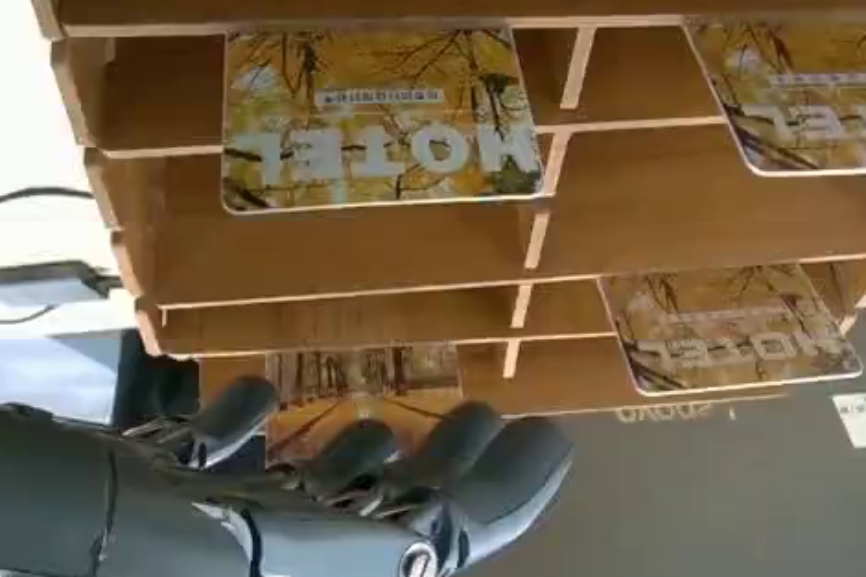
- I need the length of the yellow patterned hotel card at (723,327). (in millimetres) Return JSON.
- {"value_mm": 53}
- Find the distance between the yellow patterned hotel card at (723,327) and the camera. (in millimetres) Return JSON.
- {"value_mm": 196}
